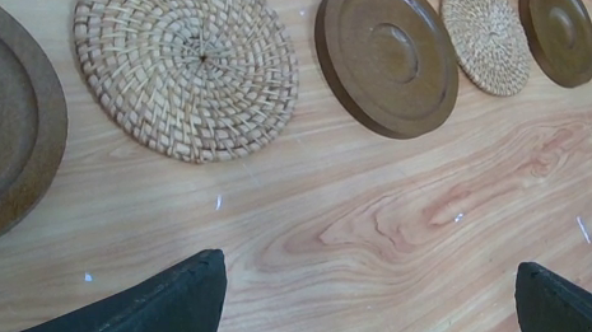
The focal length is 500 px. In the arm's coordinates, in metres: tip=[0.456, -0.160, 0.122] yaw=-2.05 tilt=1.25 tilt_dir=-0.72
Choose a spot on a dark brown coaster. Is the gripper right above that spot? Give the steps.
Dark brown coaster: at (10, 104)
Going straight down, the gripper lands at: (236, 296)
Error right in the image ≈ -0.102 m
Error up in the image ≈ 0.061 m
Image right, in the arm's axes = (cos(yaw), sin(yaw)) = (cos(-2.05), sin(-2.05)) = (-0.461, -0.887)
Image up, in the arm's axes = (-sin(yaw), cos(yaw)) = (0.887, -0.461)
Move = error right × image right + error up × image up = -0.102 × (-0.461, -0.887) + 0.061 × (0.887, -0.461) = (0.101, 0.062) m
Target = tip + move = (0.456, -0.160) + (0.101, 0.062) = (0.557, -0.098) m
Distance to move = √(0.101² + 0.062²) = 0.119 m
Lined up (within 0.02 m)? 0.119 ≥ 0.02, so no
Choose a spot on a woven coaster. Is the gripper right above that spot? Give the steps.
Woven coaster: at (186, 54)
Going straight down, the gripper lands at: (236, 296)
Error right in the image ≈ -0.041 m
Error up in the image ≈ 0.109 m
Image right, in the arm's axes = (cos(yaw), sin(yaw)) = (cos(-2.05), sin(-2.05)) = (-0.461, -0.887)
Image up, in the arm's axes = (-sin(yaw), cos(yaw)) = (0.887, -0.461)
Move = error right × image right + error up × image up = -0.041 × (-0.461, -0.887) + 0.109 × (0.887, -0.461) = (0.116, -0.014) m
Target = tip + move = (0.456, -0.160) + (0.116, -0.014) = (0.572, -0.174) m
Distance to move = √(0.116² + (-0.014)²) = 0.117 m
Lined up (within 0.02 m)? 0.117 ≥ 0.02, so no
